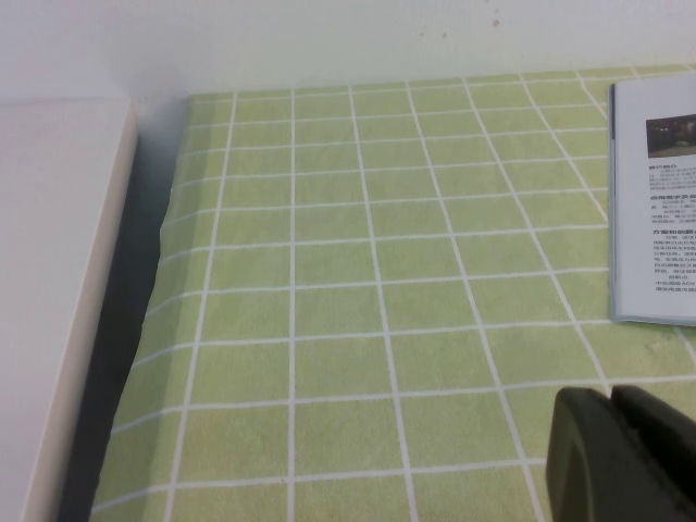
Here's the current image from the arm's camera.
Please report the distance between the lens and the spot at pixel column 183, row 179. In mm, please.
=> 462
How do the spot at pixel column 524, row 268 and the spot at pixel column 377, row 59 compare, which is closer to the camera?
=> spot at pixel column 524, row 268
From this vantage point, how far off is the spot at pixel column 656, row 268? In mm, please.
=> 372
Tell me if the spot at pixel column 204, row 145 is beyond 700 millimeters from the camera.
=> No.
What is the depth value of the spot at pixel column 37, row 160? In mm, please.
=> 485
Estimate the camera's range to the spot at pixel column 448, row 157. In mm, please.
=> 473
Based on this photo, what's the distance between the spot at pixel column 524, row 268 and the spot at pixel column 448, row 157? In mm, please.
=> 128
